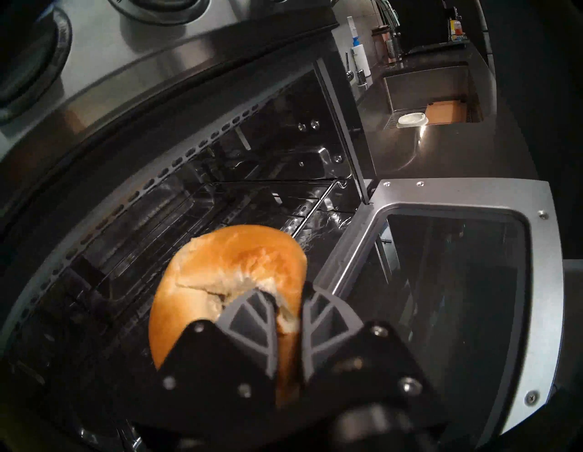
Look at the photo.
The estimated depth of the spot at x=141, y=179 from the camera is 95 mm.
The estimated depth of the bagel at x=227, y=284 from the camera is 101 mm.
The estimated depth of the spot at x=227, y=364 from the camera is 63 mm.
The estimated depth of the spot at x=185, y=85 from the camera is 94 mm.
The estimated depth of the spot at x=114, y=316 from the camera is 300 mm.
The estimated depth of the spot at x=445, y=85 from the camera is 888 mm.
